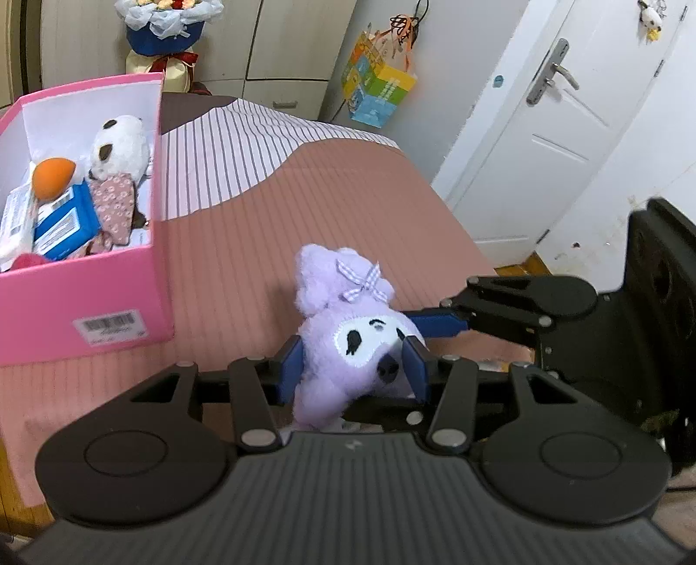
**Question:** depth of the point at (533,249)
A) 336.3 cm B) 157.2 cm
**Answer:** B)

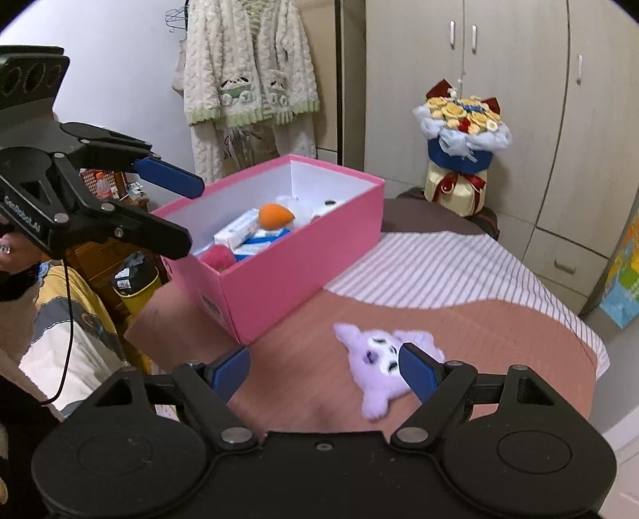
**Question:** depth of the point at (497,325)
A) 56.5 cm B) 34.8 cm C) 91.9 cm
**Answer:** B)

